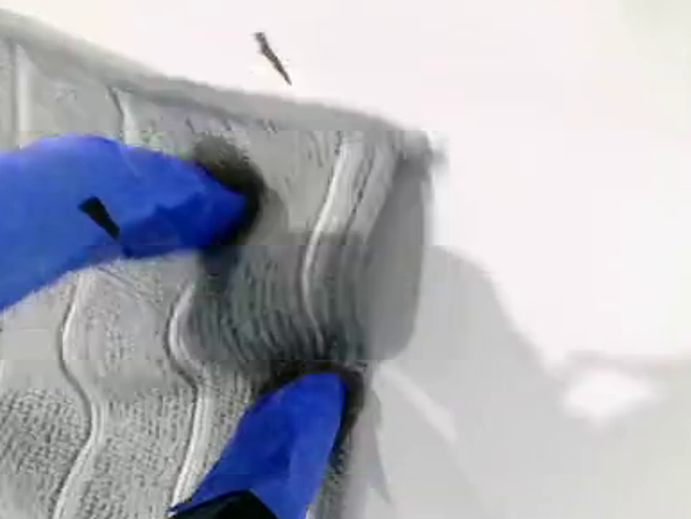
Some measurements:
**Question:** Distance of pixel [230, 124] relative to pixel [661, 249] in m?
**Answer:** 0.072 m.

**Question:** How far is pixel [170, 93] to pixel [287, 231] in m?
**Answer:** 0.030 m.

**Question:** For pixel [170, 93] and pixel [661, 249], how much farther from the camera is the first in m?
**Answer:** 0.031 m.

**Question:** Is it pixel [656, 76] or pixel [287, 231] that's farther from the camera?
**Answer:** Pixel [287, 231].

